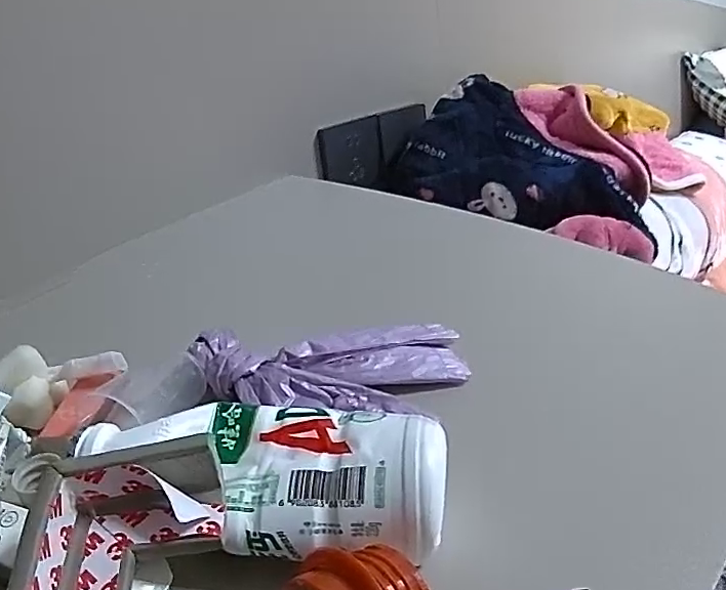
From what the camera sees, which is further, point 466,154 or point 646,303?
point 466,154

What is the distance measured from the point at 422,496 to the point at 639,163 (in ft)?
1.79

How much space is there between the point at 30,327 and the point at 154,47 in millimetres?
261

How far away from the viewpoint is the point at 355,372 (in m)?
0.30

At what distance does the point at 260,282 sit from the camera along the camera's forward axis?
1.385ft

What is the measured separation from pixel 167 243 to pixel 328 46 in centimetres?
28.6

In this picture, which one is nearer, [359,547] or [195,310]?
[359,547]

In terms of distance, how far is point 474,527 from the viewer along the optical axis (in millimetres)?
222

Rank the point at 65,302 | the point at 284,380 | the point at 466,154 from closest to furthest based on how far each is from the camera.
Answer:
the point at 284,380 < the point at 65,302 < the point at 466,154

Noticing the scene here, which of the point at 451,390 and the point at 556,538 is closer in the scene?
the point at 556,538

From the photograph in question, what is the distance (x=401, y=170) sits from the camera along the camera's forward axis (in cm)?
70.6

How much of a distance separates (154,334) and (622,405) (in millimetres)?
269

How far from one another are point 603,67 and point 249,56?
0.85 m

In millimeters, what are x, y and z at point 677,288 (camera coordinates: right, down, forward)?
(207, -13, 381)

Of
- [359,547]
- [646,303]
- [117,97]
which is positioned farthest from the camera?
[117,97]

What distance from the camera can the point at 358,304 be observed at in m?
0.38

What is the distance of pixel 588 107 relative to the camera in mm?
650

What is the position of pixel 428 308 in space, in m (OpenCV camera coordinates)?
(0.038, 0.008, 0.371)

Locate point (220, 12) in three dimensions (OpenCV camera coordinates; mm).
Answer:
(-120, -266, 531)

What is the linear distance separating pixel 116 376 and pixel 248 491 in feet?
0.40

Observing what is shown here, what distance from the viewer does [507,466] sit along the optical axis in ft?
0.82

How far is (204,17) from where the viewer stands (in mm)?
521

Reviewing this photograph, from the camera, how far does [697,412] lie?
27.2cm
